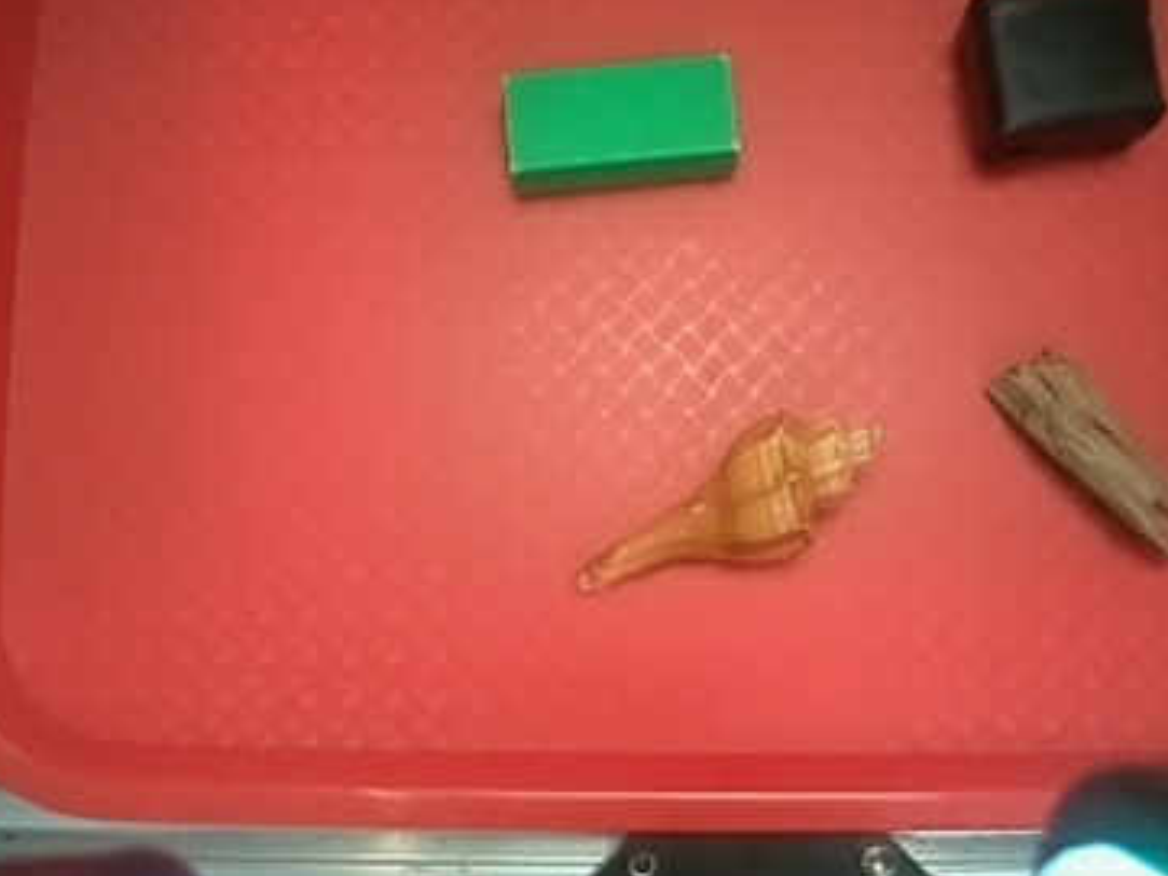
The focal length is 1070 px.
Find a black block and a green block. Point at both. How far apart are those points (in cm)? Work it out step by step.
Black block: pixel (1062, 66), depth ≈ 27.3 cm
Green block: pixel (616, 121), depth ≈ 28.2 cm
Difference across the image ≈ 11.7 cm
Depth difference = 28.2 - 27.3 = 0.9 cm
Total distance = √(difference across the image² + depth difference²) = √(11.7² + 0.9²) = 11.7 cm
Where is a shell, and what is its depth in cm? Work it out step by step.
Location: (739, 502)
Edges: (707, 482), (774, 561)
Apparent size = √((774 - 707)² + (561 - 482)²) = 104 px
Actual size ≈ 2.7 cm
Depth = focal length × actual size / apparent size = 1070 × 2.7 / 104 = 27.8 cm
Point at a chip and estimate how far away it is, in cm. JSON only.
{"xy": [1085, 450], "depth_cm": 27.6}
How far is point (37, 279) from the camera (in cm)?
29.0
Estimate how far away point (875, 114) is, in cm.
29.5
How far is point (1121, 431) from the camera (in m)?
0.28
